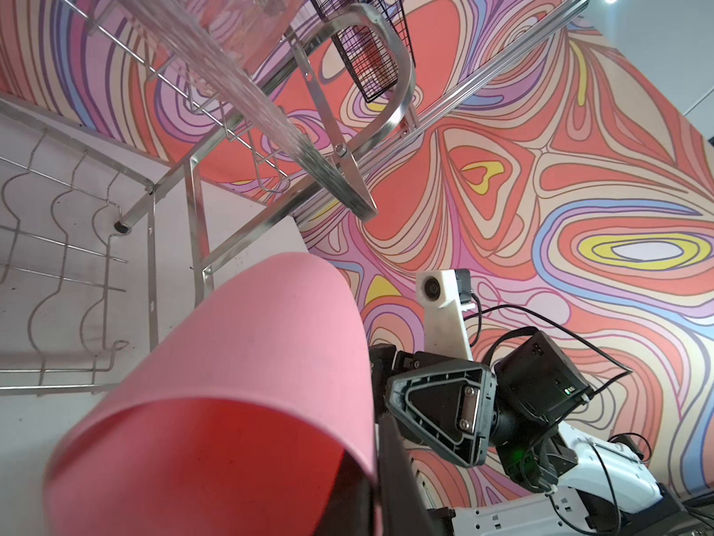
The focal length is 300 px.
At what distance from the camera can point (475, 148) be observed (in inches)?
31.45

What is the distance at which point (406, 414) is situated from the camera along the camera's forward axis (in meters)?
0.194

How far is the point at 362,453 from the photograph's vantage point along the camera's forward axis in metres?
0.069

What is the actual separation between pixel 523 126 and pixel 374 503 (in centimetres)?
90.4

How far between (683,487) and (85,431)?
38.85 inches

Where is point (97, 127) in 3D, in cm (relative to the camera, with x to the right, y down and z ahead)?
(-41.4, -20.9, 49.8)

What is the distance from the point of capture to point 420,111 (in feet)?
2.690

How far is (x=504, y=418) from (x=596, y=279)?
22.51 inches

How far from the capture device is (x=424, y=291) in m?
0.286

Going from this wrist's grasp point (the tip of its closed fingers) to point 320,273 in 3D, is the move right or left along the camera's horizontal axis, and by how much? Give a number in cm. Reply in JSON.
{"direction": "left", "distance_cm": 1.9}

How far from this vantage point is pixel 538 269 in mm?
712

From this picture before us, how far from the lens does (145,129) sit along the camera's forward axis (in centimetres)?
53.8

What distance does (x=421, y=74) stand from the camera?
718 mm

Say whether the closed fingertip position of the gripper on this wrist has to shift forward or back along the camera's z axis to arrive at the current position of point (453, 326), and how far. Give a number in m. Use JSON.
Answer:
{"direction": "forward", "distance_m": 0.174}

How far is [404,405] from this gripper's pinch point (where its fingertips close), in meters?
0.109

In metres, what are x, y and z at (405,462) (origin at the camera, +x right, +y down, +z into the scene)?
(0.012, 0.044, 0.073)

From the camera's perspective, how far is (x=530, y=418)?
0.277 metres

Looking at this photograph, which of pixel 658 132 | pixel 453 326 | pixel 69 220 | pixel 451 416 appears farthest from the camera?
pixel 658 132

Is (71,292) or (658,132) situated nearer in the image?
(71,292)

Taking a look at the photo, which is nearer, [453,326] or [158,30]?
[158,30]

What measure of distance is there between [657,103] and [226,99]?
3.120ft

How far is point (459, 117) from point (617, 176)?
0.409m

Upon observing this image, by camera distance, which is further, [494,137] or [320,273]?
[494,137]

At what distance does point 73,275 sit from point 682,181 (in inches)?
42.32

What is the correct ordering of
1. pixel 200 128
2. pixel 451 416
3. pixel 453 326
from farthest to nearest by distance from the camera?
1. pixel 200 128
2. pixel 453 326
3. pixel 451 416

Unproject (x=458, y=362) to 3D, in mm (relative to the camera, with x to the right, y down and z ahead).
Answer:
(76, 65, 220)

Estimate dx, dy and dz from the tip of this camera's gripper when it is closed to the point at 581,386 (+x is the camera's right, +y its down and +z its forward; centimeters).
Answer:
(19.6, 4.9, 16.2)
